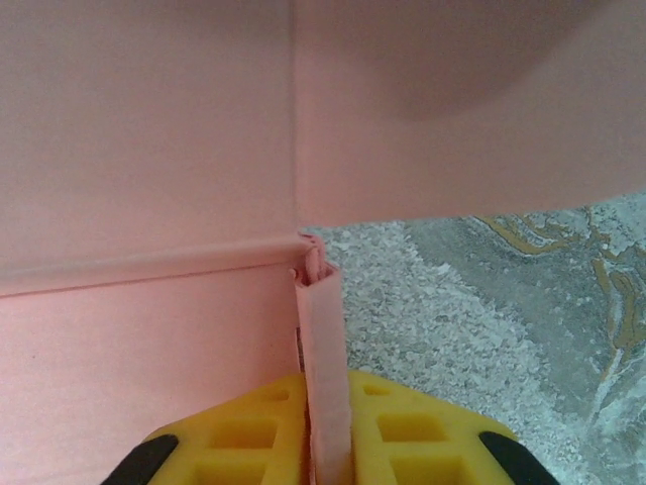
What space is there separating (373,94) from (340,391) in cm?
6.7

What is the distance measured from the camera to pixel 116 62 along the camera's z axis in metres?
0.087

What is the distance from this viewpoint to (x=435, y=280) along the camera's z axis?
0.103 metres

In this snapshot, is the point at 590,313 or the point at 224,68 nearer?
the point at 224,68

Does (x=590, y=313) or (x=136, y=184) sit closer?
(x=136, y=184)

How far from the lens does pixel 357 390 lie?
0.080 meters

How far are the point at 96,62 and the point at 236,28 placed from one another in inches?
1.26

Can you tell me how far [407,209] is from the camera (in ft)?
0.328

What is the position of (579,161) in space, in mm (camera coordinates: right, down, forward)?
(68, -22, 104)

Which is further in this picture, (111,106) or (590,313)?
(590,313)

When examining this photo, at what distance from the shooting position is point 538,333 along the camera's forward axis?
108 mm

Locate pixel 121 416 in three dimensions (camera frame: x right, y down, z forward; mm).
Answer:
(-48, 41, 92)

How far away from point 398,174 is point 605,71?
61 millimetres

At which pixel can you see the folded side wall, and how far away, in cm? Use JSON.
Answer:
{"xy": [321, 333], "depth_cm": 6.7}

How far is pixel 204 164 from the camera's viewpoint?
0.091 m

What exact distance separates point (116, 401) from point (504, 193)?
0.357 ft

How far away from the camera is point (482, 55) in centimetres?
9.6

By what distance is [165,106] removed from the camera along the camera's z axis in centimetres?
8.9
